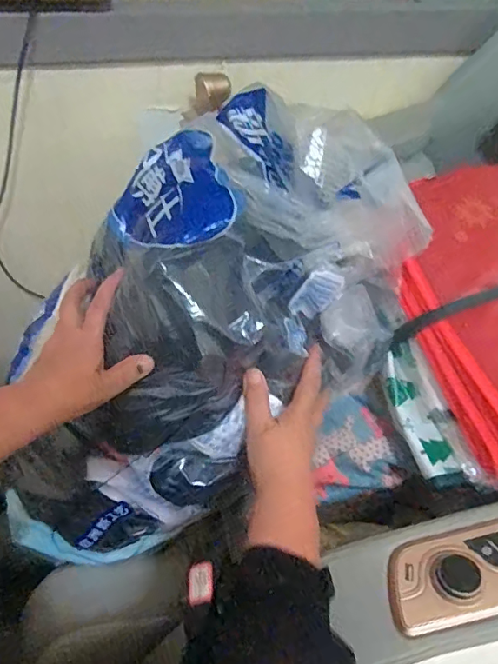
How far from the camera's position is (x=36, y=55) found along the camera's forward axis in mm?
631

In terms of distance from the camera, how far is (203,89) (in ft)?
2.323

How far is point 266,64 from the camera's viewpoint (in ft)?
2.500

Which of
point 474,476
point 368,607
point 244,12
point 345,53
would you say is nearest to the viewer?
point 368,607

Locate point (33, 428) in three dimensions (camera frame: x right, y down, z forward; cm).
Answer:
(-18.1, 8.1, 39.2)

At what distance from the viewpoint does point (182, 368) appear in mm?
413

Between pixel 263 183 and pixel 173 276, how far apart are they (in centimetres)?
12.9

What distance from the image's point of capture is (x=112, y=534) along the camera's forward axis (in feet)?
1.635

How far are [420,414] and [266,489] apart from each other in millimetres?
208

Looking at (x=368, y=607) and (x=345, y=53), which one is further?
(x=345, y=53)

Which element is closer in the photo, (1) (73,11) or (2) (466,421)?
(2) (466,421)

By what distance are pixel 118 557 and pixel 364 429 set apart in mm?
308

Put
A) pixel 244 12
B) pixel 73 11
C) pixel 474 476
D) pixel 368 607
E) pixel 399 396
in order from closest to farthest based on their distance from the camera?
pixel 368 607 → pixel 474 476 → pixel 399 396 → pixel 73 11 → pixel 244 12

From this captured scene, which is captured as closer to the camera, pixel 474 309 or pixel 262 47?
pixel 474 309

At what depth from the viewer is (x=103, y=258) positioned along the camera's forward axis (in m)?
0.481

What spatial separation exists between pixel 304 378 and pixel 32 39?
21.09 inches

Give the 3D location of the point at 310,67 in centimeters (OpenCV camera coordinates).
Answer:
(8.3, -38.9, 79.1)

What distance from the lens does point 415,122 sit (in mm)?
819

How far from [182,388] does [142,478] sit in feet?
0.362

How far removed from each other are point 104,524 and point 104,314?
221 mm

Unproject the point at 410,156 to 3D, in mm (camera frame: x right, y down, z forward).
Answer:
(241, -266, 836)

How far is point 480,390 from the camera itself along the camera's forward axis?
483mm

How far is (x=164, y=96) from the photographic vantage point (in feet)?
2.416
